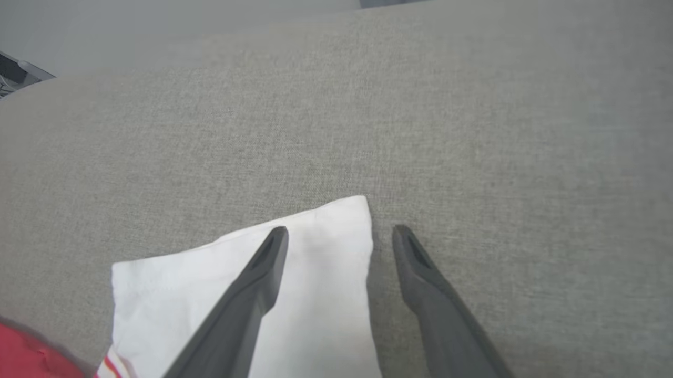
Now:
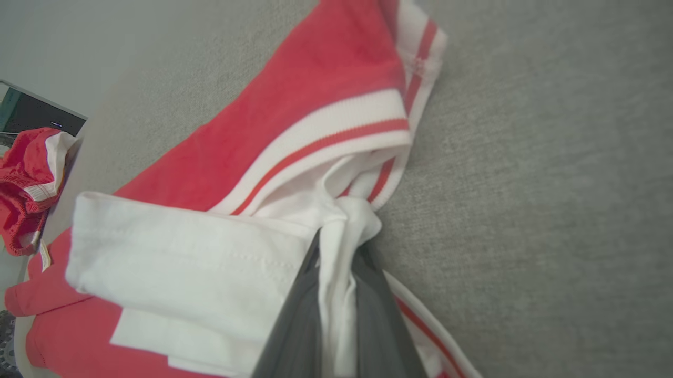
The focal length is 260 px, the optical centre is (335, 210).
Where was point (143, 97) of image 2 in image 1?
[62, 294]
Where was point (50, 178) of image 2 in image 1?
out of view
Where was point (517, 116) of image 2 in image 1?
out of view
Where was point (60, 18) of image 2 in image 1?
out of view
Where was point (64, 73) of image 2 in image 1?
out of view
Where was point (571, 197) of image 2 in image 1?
out of view
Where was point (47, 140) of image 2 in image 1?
out of view
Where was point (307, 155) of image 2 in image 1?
out of view
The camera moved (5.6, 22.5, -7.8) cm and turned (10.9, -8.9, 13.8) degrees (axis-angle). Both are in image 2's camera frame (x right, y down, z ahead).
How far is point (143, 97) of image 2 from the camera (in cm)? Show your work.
In image 1: (62, 294)
Lens distortion: too large to triangulate
Depth by eye ≈ 24.0 cm
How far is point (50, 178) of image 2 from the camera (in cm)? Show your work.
In image 1: out of view, so can't triangulate
Depth by eye ≈ 34.1 cm
